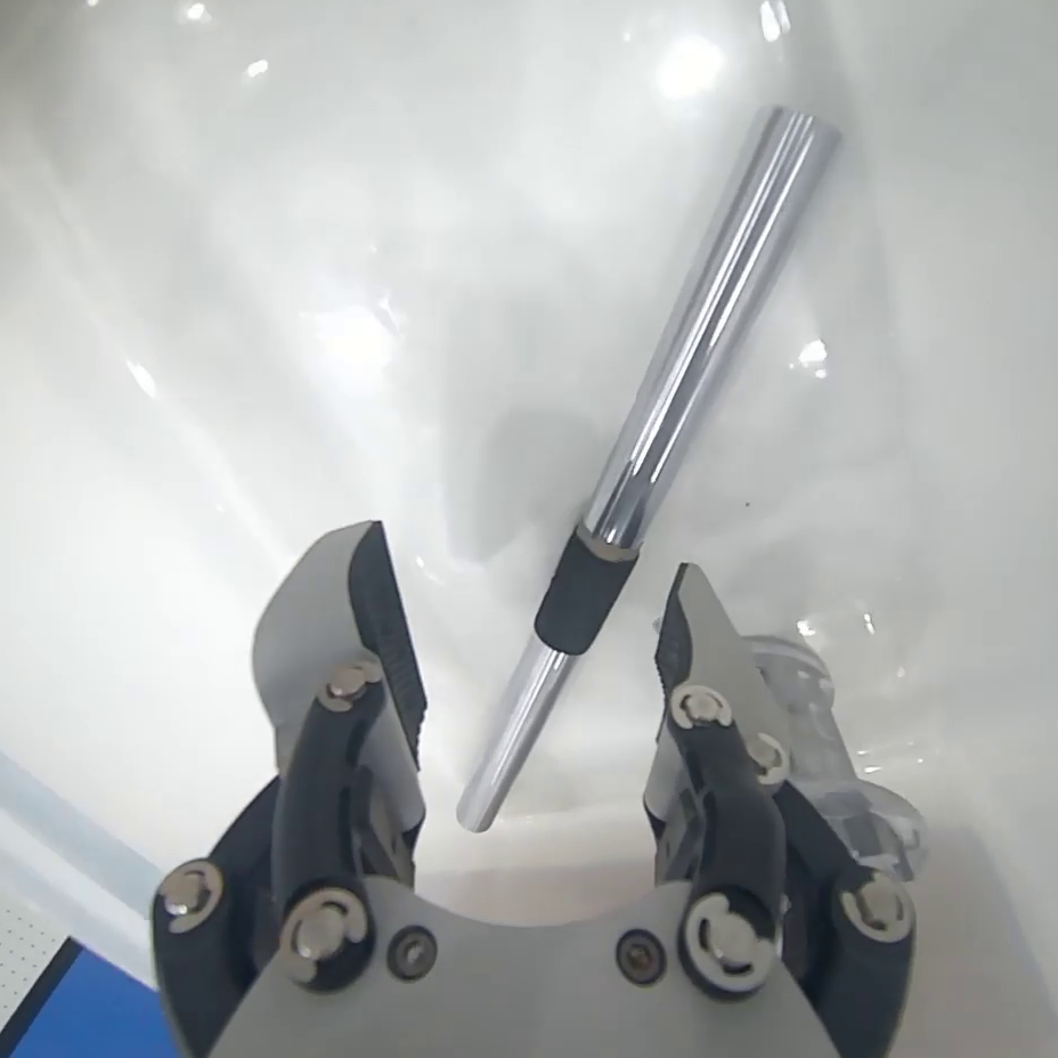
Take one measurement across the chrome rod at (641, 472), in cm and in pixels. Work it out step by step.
Actual span ~ 1.6 cm
Endpoints: (607, 457), (670, 485)
Apparent span = sqrt((670 - 607)**2 + (485 - 457)**2) = 69 px
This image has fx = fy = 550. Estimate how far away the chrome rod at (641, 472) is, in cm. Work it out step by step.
Distance from the camera = focal length * actual span / apparent span = 550 * 1.6 / 69 = 12.8 cm
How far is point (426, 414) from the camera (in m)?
0.132
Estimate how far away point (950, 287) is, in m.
0.101
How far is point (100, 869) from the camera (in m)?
0.302
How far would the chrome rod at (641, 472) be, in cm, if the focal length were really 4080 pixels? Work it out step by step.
Distance from the camera = focal length * actual span / apparent span = 4080 * 1.6 / 69 = 94.6 cm
